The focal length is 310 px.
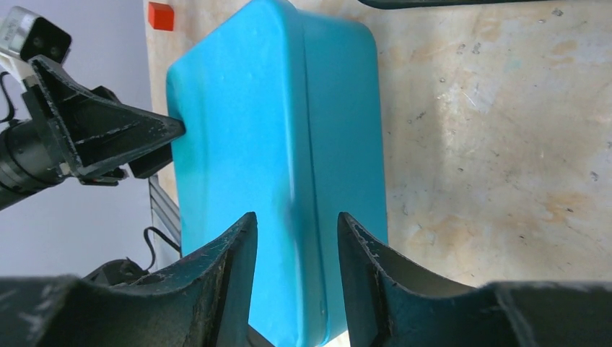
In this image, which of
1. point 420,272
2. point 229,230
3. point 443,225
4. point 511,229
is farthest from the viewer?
point 443,225

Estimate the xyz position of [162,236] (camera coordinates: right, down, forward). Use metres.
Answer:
(-0.292, 0.122, 0.629)

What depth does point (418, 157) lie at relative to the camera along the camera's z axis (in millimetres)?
165

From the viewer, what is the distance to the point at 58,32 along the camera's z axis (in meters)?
0.283

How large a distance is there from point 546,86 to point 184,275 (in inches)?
5.57

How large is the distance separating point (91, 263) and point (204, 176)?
56.6cm

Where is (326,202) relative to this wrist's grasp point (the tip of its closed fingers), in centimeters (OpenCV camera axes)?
(1.4, -0.7, 0.6)

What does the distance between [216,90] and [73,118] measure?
14.0cm

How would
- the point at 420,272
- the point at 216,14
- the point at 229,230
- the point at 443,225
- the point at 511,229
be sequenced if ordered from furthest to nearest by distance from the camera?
1. the point at 216,14
2. the point at 443,225
3. the point at 511,229
4. the point at 229,230
5. the point at 420,272

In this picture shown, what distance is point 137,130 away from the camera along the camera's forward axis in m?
0.251

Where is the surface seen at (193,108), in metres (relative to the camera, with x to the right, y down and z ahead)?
(-0.084, -0.050, 0.231)

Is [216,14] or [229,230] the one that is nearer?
[229,230]

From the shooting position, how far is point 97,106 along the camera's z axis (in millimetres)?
250

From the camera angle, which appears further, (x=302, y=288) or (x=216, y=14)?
(x=216, y=14)

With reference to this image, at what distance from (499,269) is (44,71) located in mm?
334

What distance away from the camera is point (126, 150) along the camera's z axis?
0.248m

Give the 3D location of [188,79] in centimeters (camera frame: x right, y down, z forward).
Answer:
(-8.8, -7.1, 23.1)

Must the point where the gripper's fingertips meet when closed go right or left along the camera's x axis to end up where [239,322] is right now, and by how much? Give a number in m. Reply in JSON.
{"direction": "left", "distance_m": 0.019}

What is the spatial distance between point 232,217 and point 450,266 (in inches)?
5.12

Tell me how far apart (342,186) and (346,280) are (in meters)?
0.054

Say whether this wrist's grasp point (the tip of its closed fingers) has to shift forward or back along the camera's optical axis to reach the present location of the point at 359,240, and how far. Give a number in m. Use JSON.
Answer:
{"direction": "back", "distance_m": 0.044}

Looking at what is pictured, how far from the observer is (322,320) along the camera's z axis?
15.7 centimetres

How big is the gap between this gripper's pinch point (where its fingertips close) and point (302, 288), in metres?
0.035

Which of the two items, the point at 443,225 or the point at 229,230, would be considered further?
the point at 443,225

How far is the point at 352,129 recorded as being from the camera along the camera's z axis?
0.164m

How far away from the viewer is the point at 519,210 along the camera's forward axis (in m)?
0.132

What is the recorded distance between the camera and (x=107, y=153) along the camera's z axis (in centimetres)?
24.6
